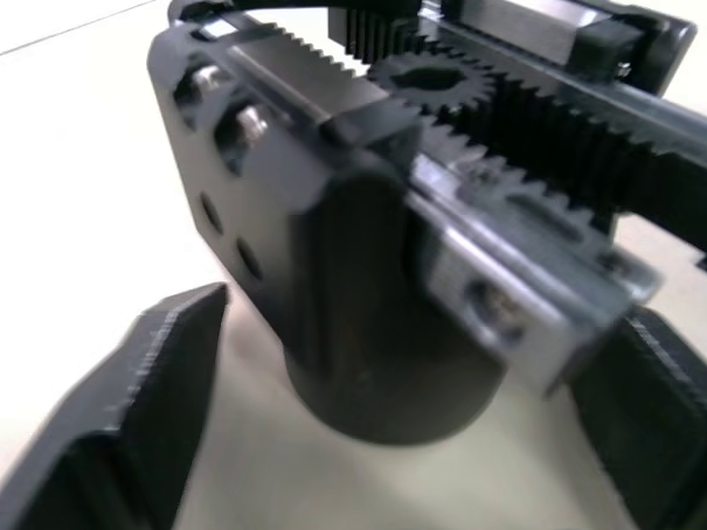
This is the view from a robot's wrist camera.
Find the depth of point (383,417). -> ~8.3 centimetres
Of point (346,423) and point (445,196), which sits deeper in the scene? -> point (346,423)
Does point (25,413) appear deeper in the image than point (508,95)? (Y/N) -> Y
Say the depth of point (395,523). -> ~8.0 centimetres
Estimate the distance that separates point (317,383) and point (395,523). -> ~2.8 centimetres
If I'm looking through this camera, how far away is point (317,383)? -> ~8.1 centimetres
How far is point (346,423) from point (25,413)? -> ~6.3 centimetres
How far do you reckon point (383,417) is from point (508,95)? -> ~5.7 centimetres
